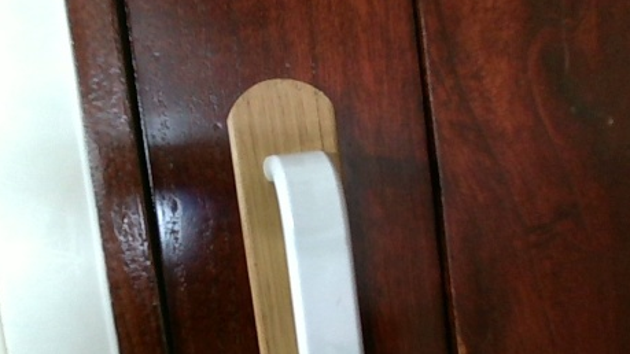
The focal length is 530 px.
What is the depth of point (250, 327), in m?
0.152
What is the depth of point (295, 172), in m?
0.123
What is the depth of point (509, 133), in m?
0.158
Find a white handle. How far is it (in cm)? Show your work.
Pixel: (304, 177)
Edge pixels: (299, 349), (360, 339)
Apparent size = sqrt((360 - 299)**2 + (349 - 339)**2) = 62 px
Physical size ~ 1.4 cm
Distance = focal length * physical size / apparent size = 530 * 1.4 / 62 = 12.0 cm
